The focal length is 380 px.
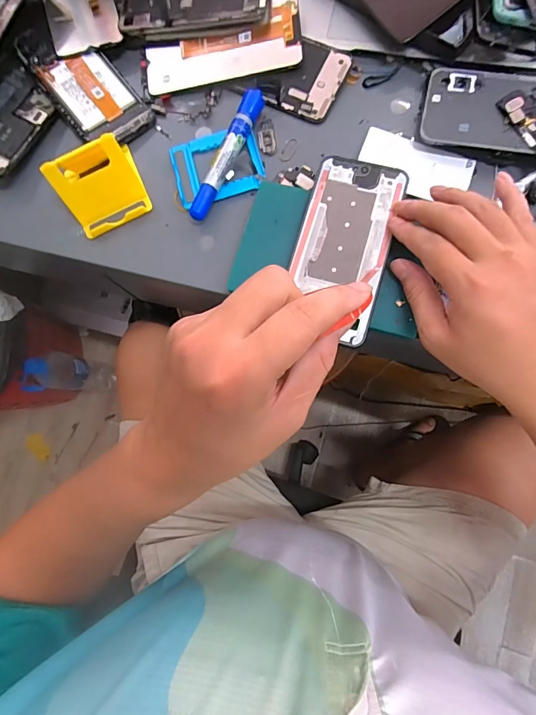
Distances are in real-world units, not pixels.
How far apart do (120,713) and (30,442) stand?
1150mm

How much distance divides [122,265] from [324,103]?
24.8 centimetres

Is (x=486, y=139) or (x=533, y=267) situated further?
(x=486, y=139)

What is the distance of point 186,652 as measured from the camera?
210 mm

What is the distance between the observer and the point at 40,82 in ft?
1.255

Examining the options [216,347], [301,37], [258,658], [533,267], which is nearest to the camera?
[216,347]

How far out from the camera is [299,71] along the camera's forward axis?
368mm

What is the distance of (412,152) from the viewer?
0.344 m

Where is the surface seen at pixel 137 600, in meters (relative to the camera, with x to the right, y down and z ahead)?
(-0.096, 0.179, 0.280)

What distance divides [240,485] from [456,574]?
0.299 meters

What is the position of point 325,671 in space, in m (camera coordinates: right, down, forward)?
(0.033, 0.181, 0.220)

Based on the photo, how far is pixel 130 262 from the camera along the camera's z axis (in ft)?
1.187

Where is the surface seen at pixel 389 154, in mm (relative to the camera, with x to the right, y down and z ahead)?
(109, -182, 342)

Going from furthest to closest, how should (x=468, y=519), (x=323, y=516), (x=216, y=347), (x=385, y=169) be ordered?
(x=323, y=516) > (x=468, y=519) > (x=385, y=169) > (x=216, y=347)

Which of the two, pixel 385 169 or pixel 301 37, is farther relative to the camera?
pixel 301 37

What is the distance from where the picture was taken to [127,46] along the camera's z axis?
0.390 meters

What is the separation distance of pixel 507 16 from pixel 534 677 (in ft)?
4.050

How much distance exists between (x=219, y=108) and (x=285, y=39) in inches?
3.43

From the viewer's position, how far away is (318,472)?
995 mm

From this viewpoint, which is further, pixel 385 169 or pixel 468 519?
pixel 468 519

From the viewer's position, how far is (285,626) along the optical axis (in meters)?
0.248

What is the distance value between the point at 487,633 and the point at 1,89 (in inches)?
51.96

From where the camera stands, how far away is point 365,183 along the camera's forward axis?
0.329 meters
